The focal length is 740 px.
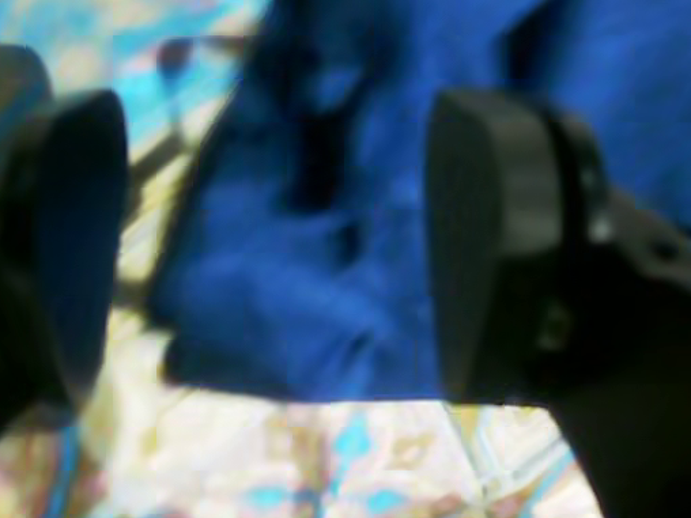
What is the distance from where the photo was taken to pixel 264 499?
23.6 cm

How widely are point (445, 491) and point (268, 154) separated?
0.470 feet

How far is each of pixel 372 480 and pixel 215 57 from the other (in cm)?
14.6

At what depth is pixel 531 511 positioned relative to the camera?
0.28 meters

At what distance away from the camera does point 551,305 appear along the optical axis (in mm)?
88

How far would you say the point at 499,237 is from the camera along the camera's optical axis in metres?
0.09

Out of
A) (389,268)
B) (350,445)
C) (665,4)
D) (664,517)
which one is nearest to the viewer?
(664,517)

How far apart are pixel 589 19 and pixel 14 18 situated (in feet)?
0.42

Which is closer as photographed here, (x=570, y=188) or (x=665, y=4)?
(x=570, y=188)

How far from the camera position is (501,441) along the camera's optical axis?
10.25 inches

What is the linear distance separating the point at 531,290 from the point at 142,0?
0.385 feet

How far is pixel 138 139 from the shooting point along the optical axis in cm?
17.4

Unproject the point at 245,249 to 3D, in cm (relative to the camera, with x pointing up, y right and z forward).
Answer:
(0.3, -2.5, 18.3)

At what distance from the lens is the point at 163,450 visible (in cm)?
21.6

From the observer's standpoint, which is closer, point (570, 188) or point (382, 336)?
point (570, 188)

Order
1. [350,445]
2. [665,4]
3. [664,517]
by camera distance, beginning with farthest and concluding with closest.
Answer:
1. [350,445]
2. [665,4]
3. [664,517]

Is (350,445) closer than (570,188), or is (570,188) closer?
(570,188)

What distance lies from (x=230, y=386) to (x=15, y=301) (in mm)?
125

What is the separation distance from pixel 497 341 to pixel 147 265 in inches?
4.68

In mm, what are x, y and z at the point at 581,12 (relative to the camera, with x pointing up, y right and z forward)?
(57, 54, 168)

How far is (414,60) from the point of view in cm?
17.5

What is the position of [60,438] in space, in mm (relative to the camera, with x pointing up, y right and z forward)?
(-49, -78, 203)

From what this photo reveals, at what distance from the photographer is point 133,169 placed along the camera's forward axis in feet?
0.58
